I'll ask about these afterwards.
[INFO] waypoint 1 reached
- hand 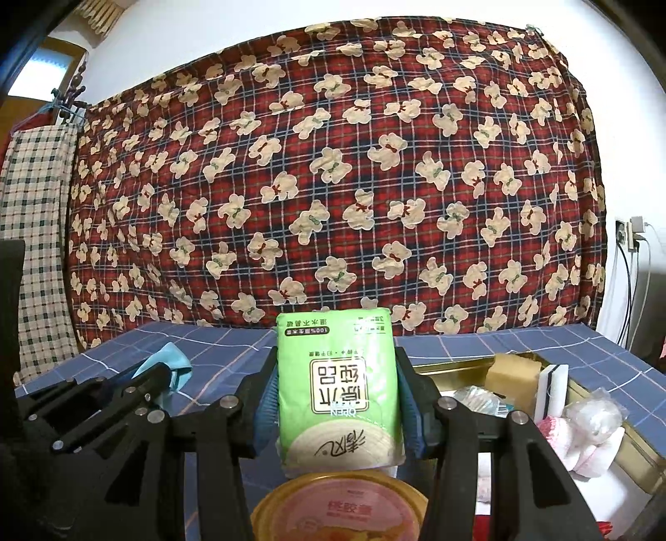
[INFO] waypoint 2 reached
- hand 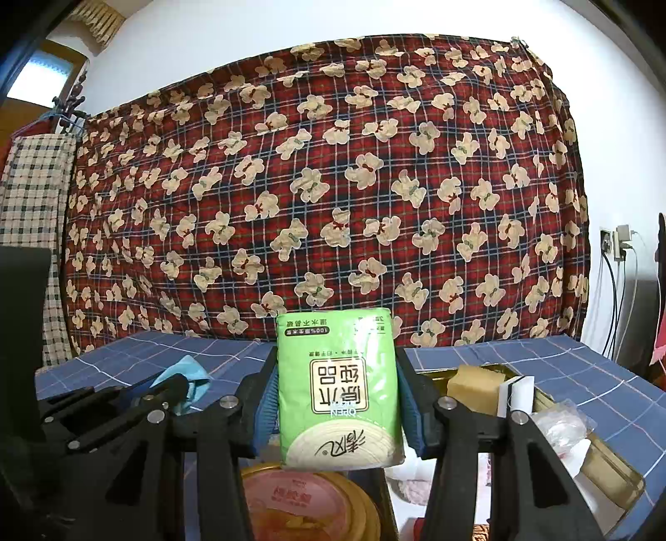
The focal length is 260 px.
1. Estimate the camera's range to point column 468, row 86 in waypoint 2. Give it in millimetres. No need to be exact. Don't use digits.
three hundred ninety-nine millimetres
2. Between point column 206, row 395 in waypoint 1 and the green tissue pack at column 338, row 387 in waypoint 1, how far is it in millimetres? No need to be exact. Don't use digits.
two hundred eighty millimetres
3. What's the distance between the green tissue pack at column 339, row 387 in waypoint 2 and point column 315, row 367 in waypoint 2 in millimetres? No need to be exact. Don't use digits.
thirteen millimetres
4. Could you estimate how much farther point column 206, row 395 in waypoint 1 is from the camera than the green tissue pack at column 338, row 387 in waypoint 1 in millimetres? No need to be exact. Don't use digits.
one hundred ninety-four millimetres
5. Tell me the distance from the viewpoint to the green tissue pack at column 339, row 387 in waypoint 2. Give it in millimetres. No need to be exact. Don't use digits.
ninety-one millimetres
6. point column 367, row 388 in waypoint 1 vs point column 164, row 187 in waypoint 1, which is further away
point column 164, row 187 in waypoint 1
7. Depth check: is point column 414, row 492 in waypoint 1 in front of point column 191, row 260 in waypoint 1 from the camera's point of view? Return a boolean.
true
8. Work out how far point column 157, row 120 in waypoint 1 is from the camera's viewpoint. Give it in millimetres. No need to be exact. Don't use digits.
four hundred fifty-nine millimetres
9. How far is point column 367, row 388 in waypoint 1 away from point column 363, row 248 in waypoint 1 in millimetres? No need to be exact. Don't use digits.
four hundred two millimetres
